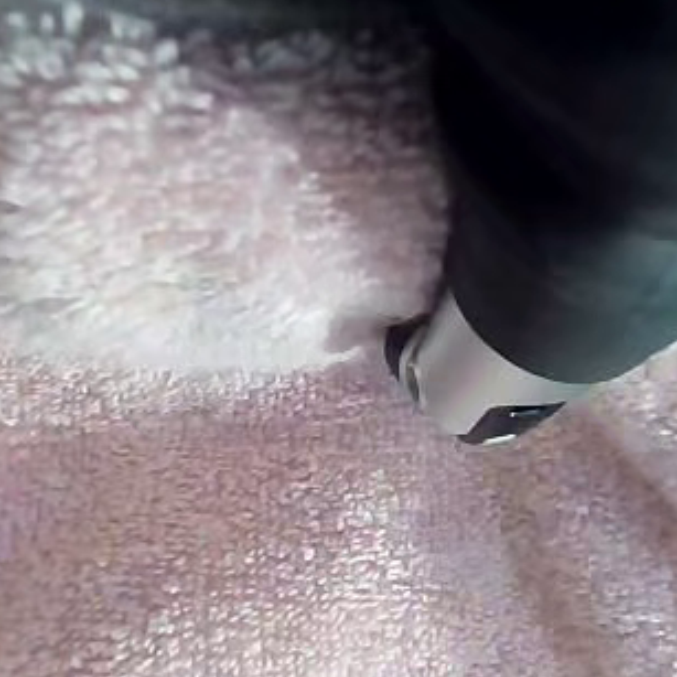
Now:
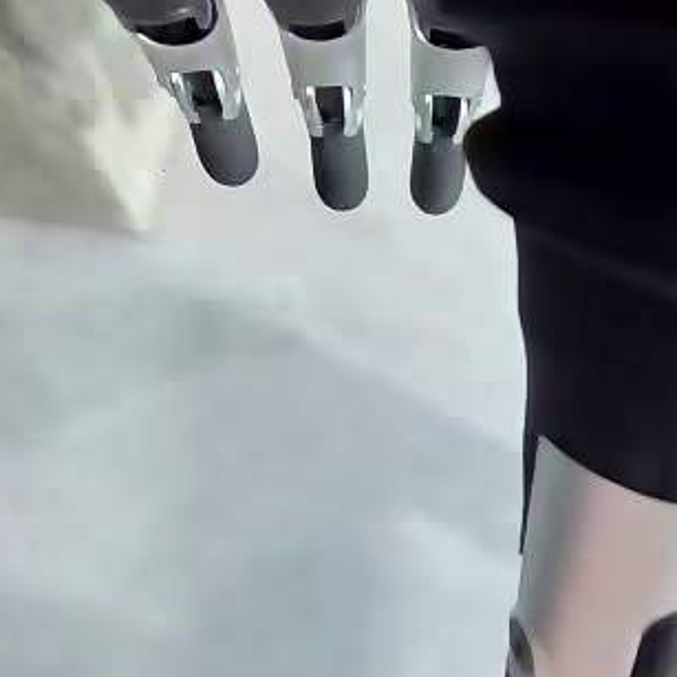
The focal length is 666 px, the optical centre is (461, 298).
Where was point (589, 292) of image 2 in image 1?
on the gripper
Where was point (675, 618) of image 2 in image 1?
on the gripper
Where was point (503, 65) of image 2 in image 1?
on the gripper
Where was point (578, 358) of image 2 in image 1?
on the gripper
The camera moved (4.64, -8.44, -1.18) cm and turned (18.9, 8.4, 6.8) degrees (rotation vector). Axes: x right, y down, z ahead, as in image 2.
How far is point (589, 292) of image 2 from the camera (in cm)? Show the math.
Same point in image 1: it moves with the camera, so can't triangulate
Depth by eye ≈ 6.3 cm
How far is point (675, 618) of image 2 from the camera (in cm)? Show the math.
Same point in image 1: it moves with the camera, so can't triangulate
Depth by eye ≈ 7.1 cm
